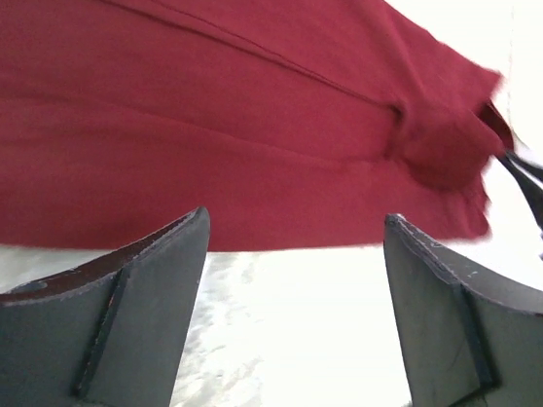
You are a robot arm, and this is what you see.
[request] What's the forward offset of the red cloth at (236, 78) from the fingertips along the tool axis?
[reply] 6.1 in.
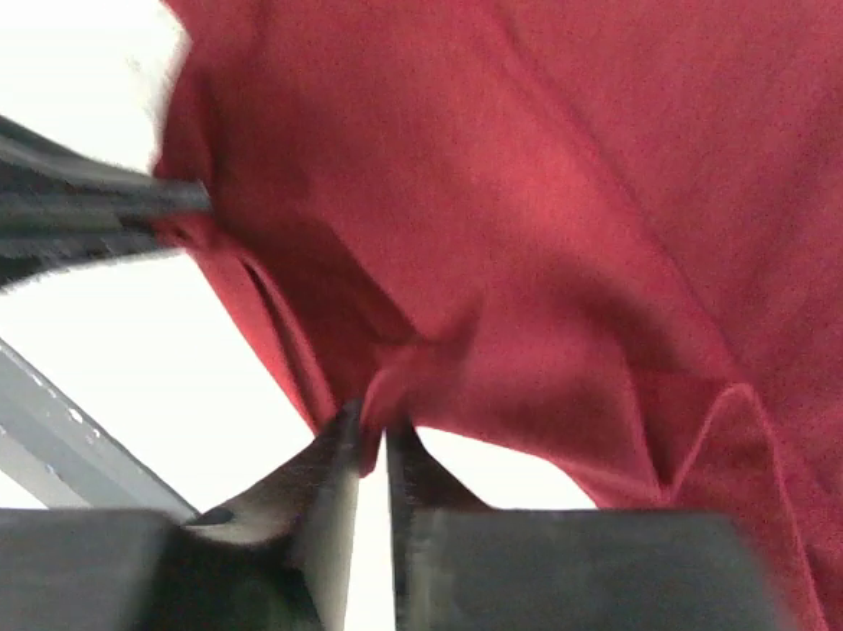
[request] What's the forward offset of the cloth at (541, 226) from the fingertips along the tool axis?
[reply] 1.1 in.
